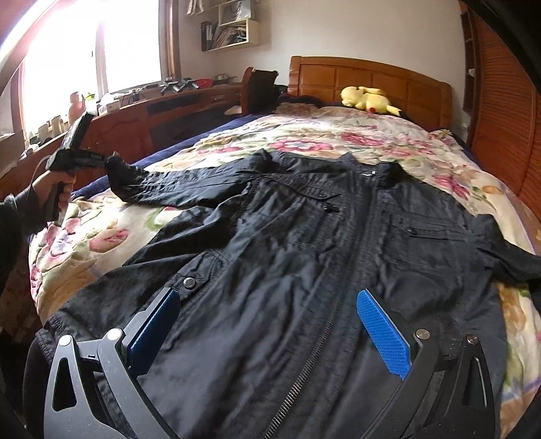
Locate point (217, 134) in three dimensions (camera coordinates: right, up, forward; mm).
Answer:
(-220, 406, 815)

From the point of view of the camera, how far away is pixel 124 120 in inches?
33.11

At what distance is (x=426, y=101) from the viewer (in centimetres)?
106.9

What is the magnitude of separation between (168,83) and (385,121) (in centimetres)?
159.1

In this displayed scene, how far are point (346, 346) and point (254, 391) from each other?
86 mm

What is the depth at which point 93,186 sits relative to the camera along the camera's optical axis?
16.88 inches

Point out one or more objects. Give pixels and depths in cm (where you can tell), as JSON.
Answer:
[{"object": "black zip jacket", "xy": [304, 236], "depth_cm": 28.6}, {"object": "yellow plush toy", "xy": [365, 98], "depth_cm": 117.5}, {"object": "wooden headboard", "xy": [372, 78], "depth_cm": 119.7}, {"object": "wooden wall panel", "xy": [500, 101]}]

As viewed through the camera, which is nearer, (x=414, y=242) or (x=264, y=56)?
(x=414, y=242)

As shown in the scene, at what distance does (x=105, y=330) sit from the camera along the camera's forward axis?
147mm

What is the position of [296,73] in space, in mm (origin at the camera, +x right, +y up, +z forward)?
(241, 1354, 1444)

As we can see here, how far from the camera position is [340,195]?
0.369 metres

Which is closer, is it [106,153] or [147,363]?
[147,363]

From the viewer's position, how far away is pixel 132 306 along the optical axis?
18.2 centimetres

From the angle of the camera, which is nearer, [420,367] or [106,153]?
[420,367]

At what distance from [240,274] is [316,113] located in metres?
1.328

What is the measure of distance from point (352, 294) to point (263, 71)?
1417mm

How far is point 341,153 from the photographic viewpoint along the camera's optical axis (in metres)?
0.583

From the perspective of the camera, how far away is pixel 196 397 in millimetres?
111
